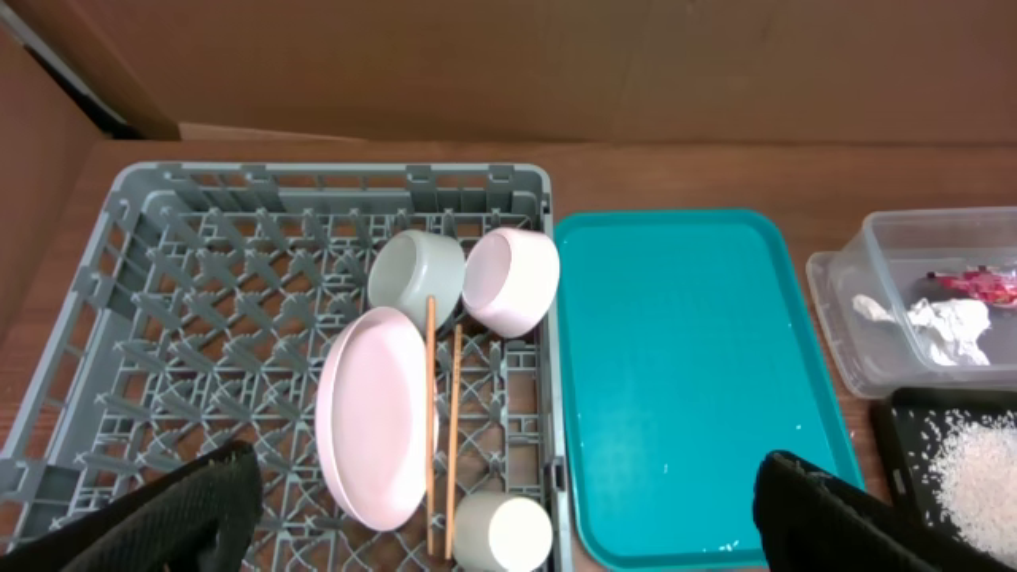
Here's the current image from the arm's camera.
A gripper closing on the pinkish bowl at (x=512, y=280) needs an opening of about 0.10 metres.
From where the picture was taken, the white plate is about 0.45 metres away.
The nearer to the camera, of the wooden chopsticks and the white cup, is the white cup.
